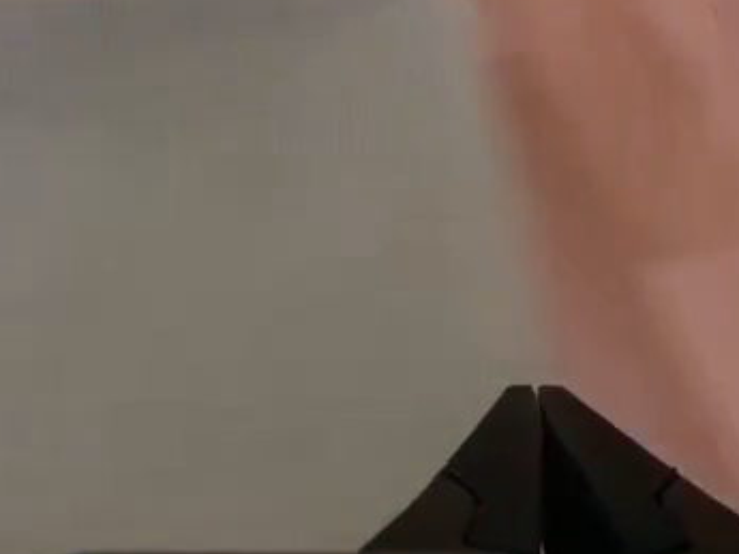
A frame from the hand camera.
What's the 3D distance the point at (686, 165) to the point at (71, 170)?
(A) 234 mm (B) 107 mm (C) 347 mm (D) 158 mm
(D) 158 mm

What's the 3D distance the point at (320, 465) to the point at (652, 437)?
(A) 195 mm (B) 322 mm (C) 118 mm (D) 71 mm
(D) 71 mm

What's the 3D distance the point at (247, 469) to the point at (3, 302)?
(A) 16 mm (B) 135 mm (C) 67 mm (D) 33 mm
(C) 67 mm

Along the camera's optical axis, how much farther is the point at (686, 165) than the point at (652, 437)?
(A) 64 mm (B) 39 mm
(B) 39 mm

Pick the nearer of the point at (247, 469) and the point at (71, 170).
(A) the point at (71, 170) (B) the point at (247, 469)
(B) the point at (247, 469)

